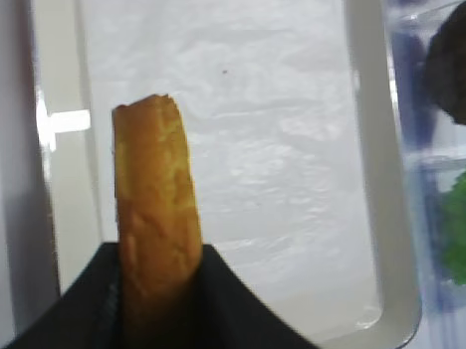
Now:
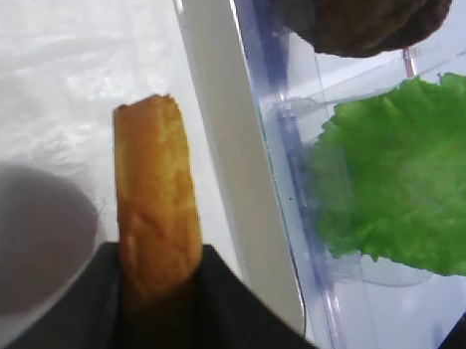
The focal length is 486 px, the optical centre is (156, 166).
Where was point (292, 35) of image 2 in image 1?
[439, 111]
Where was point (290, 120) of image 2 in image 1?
[430, 172]
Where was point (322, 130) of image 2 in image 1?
[455, 182]
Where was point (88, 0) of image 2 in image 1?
[299, 77]
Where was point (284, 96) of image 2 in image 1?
[428, 154]
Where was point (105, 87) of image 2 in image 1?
[301, 127]
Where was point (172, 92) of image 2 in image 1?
[343, 137]
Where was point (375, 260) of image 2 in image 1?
out of view
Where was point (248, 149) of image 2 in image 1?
[392, 182]
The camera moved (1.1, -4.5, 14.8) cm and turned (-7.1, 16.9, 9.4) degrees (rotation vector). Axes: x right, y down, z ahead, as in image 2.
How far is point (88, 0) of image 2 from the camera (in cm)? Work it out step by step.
In image 1: (299, 77)
Lens distortion: small
With the camera's turn undone = (299, 77) rotated by (7.1, -16.9, -9.4) degrees = (133, 7)
Shift in x = 133 - 88 = 45 px
Pixels from centre = 133 - 156 = -23 px
Depth = (focal length * move right - pixels from centre * move ahead) / shift = (486 * 1.1 - (-23) * 14.8) / 45 = (534.6 - (-340.4)) / 45 = 875 / 45 = 19.4 cm
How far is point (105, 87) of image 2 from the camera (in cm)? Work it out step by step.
In image 1: (301, 127)
Lens distortion: small
With the camera's turn undone = (301, 127) rotated by (7.1, -16.9, -9.4) degrees = (142, 57)
Shift in x = 142 - 105 = 37 px
Pixels from centre = 142 - 156 = -14 px
Depth = (focal length * move right - pixels from centre * move ahead) / shift = (486 * 1.1 - (-14) * 14.8) / 37 = (534.6 - (-207.2)) / 37 = 741.8 / 37 = 20.0 cm
